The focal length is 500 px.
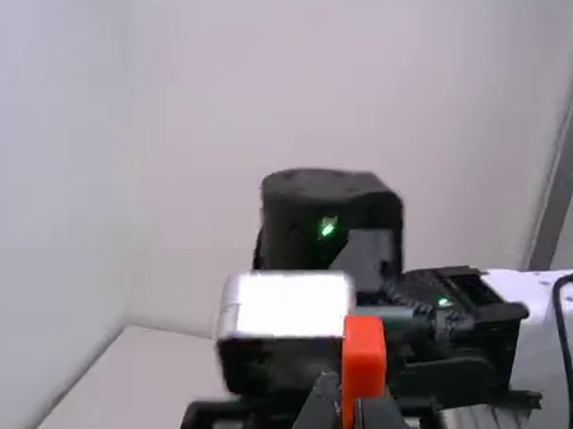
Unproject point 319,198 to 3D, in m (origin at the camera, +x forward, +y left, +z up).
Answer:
(0.235, -0.016, 0.008)

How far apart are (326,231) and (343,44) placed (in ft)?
2.263

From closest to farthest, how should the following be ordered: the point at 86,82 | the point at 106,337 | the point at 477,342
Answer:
the point at 477,342, the point at 86,82, the point at 106,337

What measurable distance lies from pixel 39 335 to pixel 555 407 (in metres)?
0.899

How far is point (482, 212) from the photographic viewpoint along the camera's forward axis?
89.8 cm

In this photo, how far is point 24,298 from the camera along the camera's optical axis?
29.57 inches

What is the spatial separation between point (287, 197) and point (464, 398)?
0.475 feet

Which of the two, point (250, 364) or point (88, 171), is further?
point (88, 171)

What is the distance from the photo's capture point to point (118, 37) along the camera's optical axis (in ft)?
2.911

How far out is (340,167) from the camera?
3.015ft

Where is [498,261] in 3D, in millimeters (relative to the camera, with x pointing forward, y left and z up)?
(920, -406, -90)

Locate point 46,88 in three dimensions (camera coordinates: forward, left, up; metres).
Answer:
(0.725, 0.327, 0.173)

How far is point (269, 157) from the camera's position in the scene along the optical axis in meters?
0.936

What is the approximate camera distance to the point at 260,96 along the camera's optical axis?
90.3 cm

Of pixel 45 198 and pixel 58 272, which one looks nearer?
pixel 45 198

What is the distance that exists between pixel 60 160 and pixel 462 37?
0.668 meters

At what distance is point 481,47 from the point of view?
31.98 inches

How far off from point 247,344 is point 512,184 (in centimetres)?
83.9

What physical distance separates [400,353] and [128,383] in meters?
0.774

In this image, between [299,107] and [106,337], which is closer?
[299,107]

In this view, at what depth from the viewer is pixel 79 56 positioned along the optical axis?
78.7 cm

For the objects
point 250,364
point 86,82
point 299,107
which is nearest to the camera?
point 250,364

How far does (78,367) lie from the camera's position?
92.6cm
